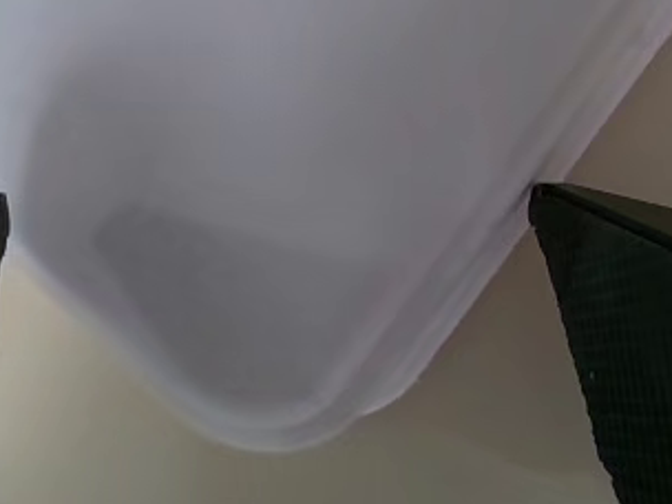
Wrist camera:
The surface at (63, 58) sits 10.9 centimeters from the camera.
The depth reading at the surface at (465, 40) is 9.5 centimeters.
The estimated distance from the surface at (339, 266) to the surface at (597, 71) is 3.5 centimeters.
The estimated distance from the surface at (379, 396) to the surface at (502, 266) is 2.0 centimeters.
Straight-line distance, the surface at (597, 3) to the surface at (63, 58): 6.5 centimeters.
